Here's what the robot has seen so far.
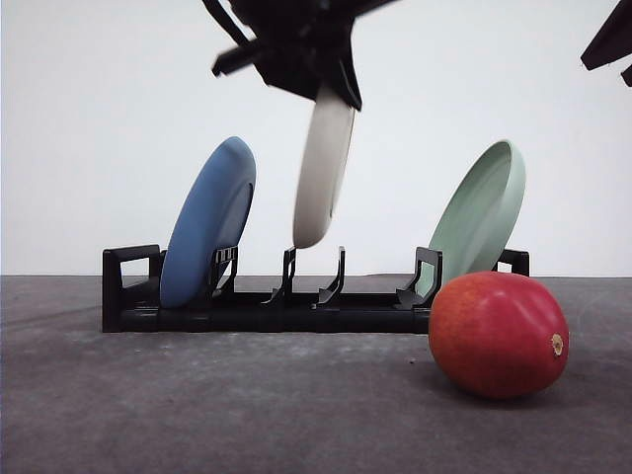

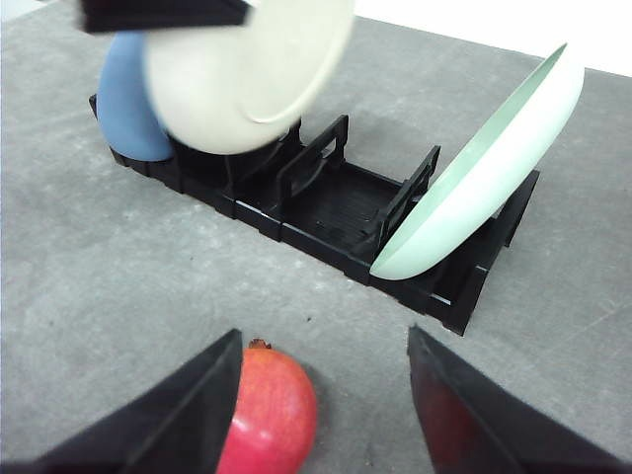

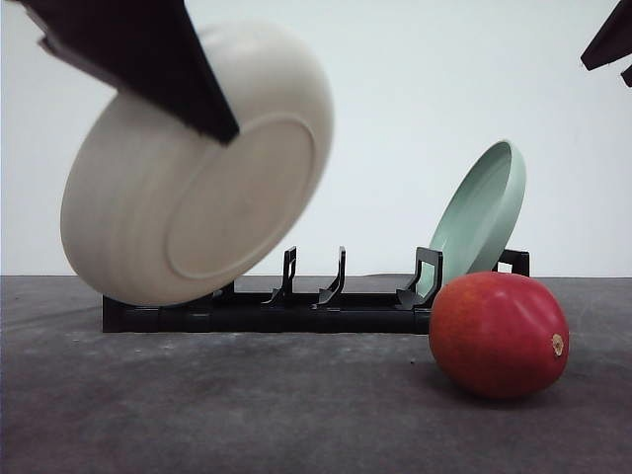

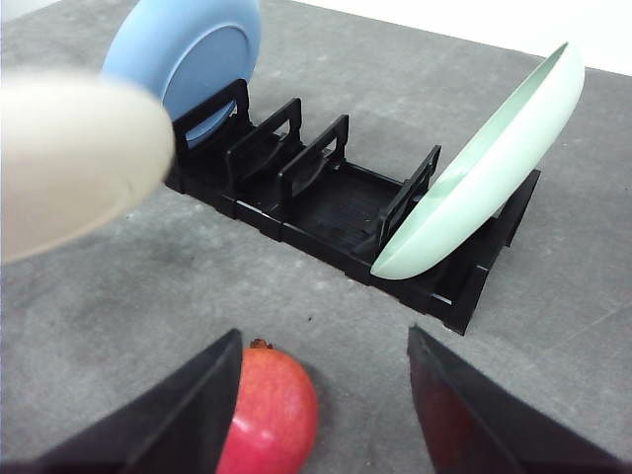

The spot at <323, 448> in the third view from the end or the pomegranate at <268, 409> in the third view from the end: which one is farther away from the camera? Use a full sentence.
In terms of distance to the camera, between the spot at <323, 448> in the third view from the end and the pomegranate at <268, 409> in the third view from the end the larger belongs to the spot at <323, 448> in the third view from the end.
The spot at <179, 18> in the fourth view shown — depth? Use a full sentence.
The range from the camera to the spot at <179, 18> in the fourth view shown is 333 millimeters.
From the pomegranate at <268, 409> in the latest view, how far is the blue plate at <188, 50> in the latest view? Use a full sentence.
From the pomegranate at <268, 409> in the latest view to the blue plate at <188, 50> in the latest view it is 279 millimeters.
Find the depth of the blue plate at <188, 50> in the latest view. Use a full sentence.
Measured from the camera, the blue plate at <188, 50> in the latest view is 357 millimeters away.
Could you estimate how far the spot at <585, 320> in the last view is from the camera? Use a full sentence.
The estimated depth of the spot at <585, 320> in the last view from the camera is 348 millimeters.
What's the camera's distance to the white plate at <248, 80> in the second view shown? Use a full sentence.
The depth of the white plate at <248, 80> in the second view shown is 270 millimeters.
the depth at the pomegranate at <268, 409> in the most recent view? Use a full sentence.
Along the camera's viewing axis, the pomegranate at <268, 409> in the most recent view is 238 millimeters out.
